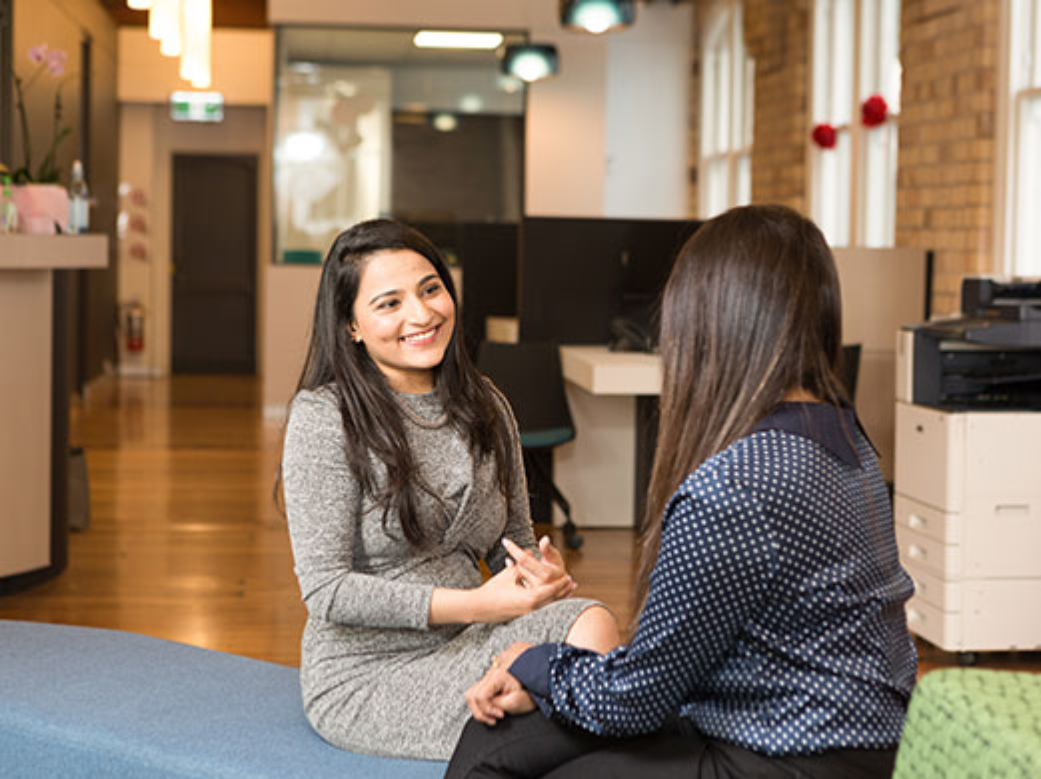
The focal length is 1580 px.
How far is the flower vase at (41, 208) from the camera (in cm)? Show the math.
Endpoints: (11, 197), (69, 197)
Physical span ≈ 20.5 cm
Apparent span = 69 - 11 = 58 px
Depth = focal length · physical span / apparent span = 1580 · 20.5 / 58 = 558.4 cm
